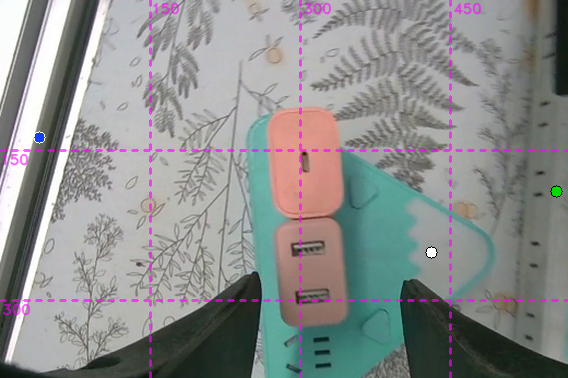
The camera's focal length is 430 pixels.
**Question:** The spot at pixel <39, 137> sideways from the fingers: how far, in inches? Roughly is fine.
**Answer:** left by 6 inches

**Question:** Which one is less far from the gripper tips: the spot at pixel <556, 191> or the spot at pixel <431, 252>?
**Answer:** the spot at pixel <431, 252>

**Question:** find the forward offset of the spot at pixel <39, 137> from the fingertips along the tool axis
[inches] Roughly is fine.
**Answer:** 4 inches

